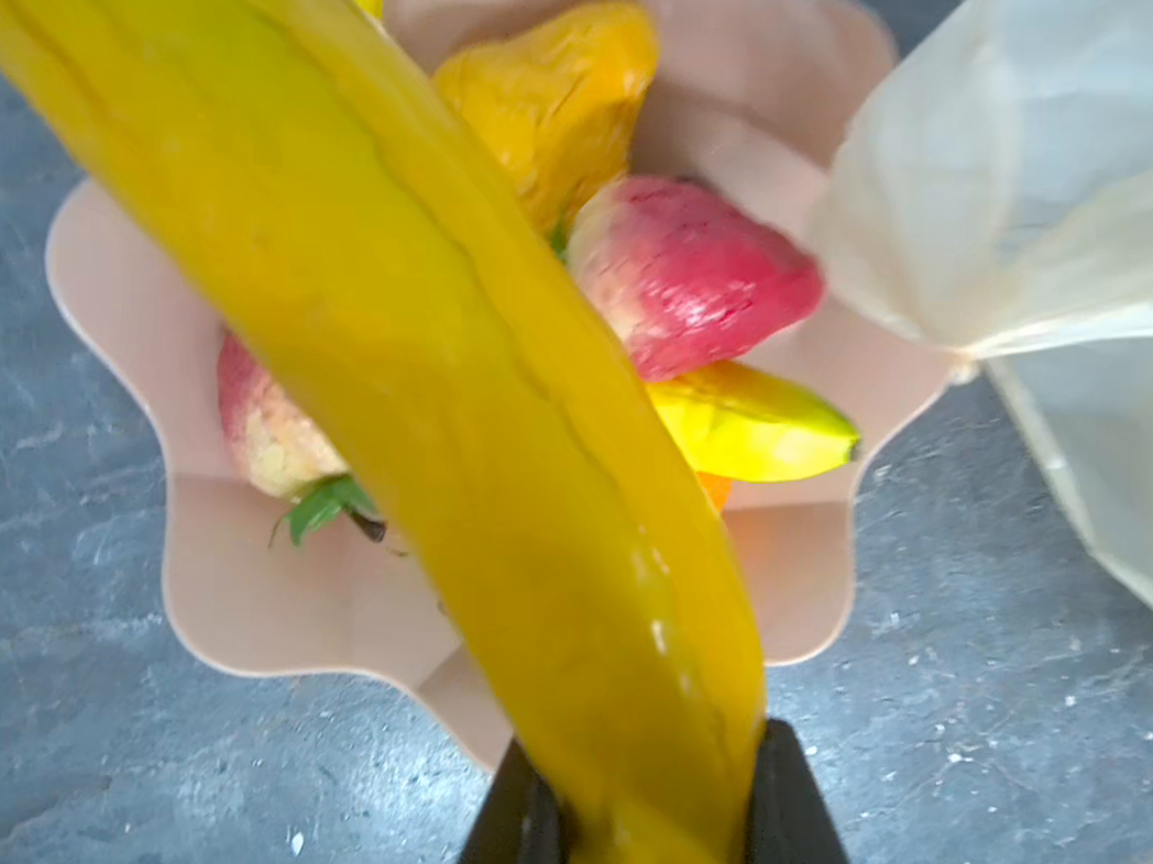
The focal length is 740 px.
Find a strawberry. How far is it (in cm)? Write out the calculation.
Location: (691, 277)
Opposite edges: (630, 175), (749, 350)
Apparent size = sqrt((749 - 630)^2 + (350 - 175)^2) = 212 px
Actual size: about 5.4 cm
Distance from the camera = focal length * actual size / apparent size = 740 * 5.4 / 212 = 18.8 cm
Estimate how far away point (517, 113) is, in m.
0.205
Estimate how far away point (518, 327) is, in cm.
6.9
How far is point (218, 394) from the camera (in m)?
0.197
